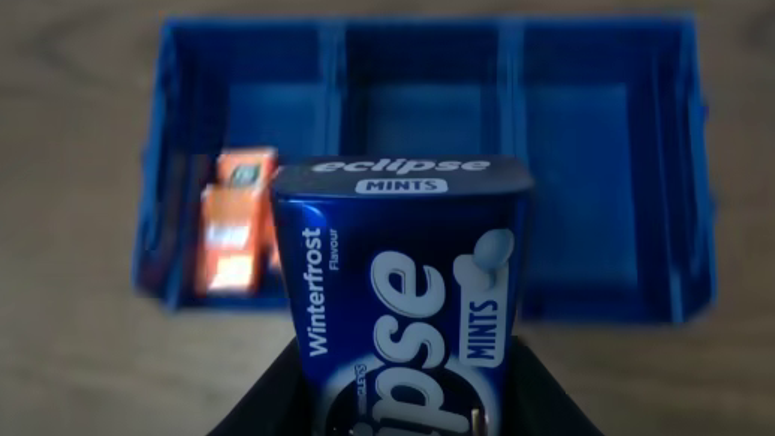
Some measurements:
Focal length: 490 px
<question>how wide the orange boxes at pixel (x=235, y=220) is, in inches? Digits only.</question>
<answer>1.3</answer>
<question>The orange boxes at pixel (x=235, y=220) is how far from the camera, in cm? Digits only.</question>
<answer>29.9</answer>
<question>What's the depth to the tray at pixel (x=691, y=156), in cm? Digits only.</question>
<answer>25.3</answer>
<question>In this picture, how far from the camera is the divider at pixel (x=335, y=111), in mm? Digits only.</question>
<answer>260</answer>
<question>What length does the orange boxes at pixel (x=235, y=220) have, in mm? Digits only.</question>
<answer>64</answer>
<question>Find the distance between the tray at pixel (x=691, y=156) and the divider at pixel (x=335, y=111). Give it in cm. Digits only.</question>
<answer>18.7</answer>
